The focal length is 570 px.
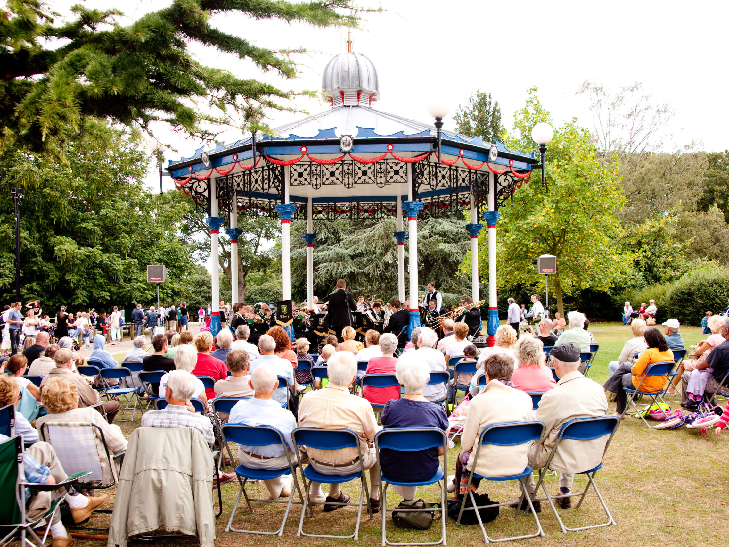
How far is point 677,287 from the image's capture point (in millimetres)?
27253

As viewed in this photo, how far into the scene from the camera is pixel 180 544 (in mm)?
3862

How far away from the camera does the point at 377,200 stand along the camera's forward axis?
16886 millimetres

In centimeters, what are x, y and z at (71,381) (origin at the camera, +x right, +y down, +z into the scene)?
(-280, 103, 550)

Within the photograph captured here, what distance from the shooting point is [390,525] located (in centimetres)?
408

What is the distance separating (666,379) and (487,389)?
4001mm

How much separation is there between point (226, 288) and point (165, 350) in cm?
4391

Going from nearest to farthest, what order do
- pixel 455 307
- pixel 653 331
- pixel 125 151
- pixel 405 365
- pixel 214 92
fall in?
1. pixel 214 92
2. pixel 405 365
3. pixel 653 331
4. pixel 455 307
5. pixel 125 151

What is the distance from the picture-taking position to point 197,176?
12.4 meters

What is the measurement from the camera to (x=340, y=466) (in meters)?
4.05

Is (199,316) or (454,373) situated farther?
(199,316)

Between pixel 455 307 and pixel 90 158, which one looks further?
pixel 455 307

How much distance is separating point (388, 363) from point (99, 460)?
3.06 meters

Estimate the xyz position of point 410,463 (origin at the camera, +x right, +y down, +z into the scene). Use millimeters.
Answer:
(316, 1294, 3853)

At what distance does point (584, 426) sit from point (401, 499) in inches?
64.4

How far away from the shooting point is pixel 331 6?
3.23 meters

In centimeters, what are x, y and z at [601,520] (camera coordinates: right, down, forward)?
(172, 179, 407)

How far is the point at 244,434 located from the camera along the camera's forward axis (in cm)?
405

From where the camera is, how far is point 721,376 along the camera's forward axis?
646 cm

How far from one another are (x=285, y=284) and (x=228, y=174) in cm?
303

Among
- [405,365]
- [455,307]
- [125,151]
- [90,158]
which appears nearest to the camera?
[405,365]

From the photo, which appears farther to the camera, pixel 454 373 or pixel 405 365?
pixel 454 373

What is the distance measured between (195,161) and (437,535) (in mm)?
10105
